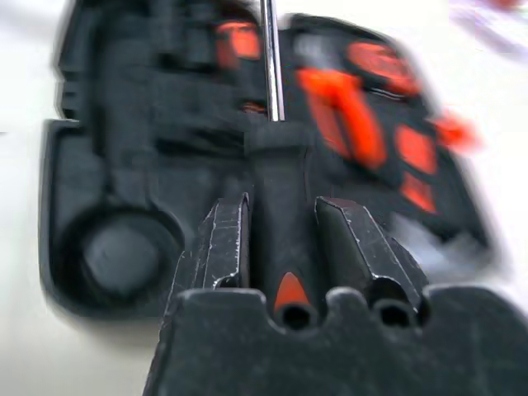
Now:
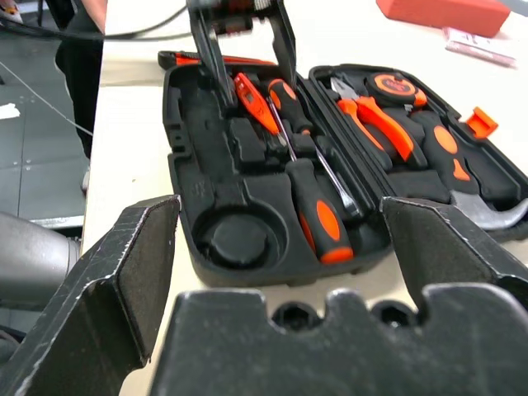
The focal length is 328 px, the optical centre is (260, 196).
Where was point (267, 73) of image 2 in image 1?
[226, 10]
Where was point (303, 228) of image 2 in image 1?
hidden
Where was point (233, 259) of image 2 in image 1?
[109, 288]
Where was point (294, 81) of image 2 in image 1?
[255, 30]
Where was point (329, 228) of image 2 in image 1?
hidden
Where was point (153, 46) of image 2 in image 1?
out of view
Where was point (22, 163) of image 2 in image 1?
out of view
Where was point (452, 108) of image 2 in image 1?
[432, 105]
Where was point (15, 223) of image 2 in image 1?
out of view
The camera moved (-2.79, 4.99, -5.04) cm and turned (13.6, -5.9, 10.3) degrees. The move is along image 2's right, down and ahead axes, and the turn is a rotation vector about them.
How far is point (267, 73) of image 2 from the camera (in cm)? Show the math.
In image 1: (226, 10)
Lens distortion: small
With the camera's turn undone = (226, 10) rotated by (-13.6, 5.9, -10.3) degrees = (239, 108)
Parallax in y = 108 − 73 = 35 px
Pixels from centre = 108 − 196 = -88 px
Depth = (focal length × move down − pixels from centre × move ahead) / parallax = (328 × 4.99 − (-88) × (-5.04)) / 35 = (1636.72 − 443.52) / 35 = 1193.2 / 35 = 34.1 cm
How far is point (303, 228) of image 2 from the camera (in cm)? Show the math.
In image 1: hidden, so can't triangulate
Depth ≈ 22.0 cm
